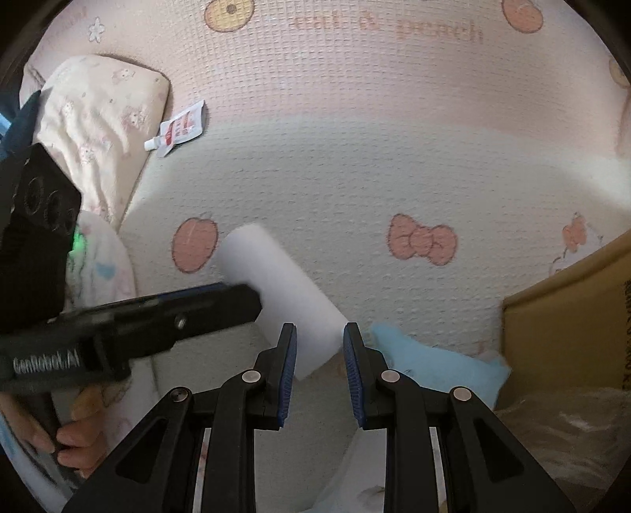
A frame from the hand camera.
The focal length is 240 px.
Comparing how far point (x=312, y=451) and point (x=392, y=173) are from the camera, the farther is point (x=392, y=173).
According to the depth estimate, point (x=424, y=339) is 15.3 cm from the camera.
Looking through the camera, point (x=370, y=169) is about 20.1 cm away.
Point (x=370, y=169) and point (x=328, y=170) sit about 3.8 cm from each other.
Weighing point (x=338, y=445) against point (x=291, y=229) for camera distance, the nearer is point (x=338, y=445).
